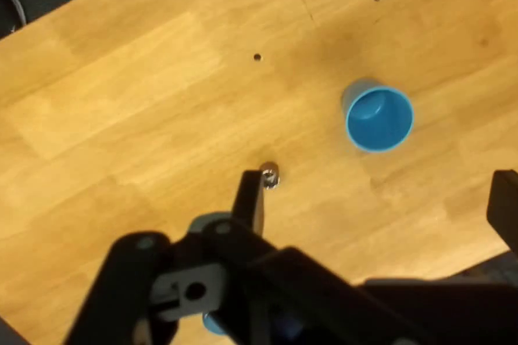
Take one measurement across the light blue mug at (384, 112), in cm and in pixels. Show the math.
True size ≈ 8.7 cm
Endpoints: (345, 120), (413, 107)
Size in the image = √((413 − 345)² + (120 − 107)²) = 69 px
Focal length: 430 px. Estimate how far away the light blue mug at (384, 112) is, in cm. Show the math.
Distance = focal length × true size / size in the image = 430 × 8.7 / 69 = 54.2 cm
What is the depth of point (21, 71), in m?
0.509
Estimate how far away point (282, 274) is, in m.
0.088
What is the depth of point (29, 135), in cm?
53.8
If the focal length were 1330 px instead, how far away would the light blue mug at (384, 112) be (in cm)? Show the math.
Distance = focal length × true size / size in the image = 1330 × 8.7 / 69 = 167.7 cm
